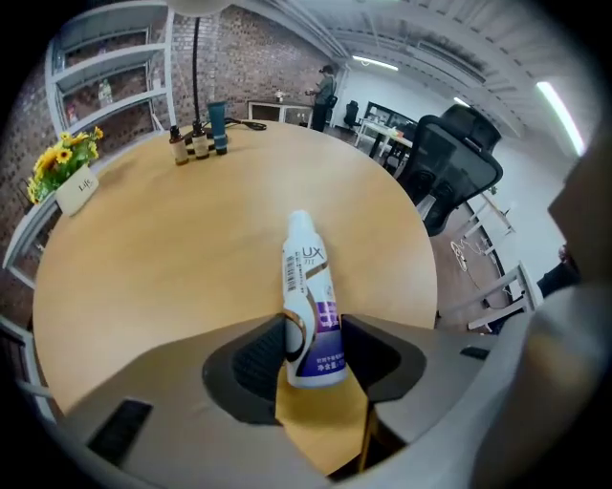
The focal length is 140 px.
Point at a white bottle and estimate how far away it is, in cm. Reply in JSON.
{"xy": [313, 336], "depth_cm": 8.1}
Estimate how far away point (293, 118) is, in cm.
313.5
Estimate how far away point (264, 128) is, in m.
0.445
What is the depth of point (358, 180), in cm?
29.9
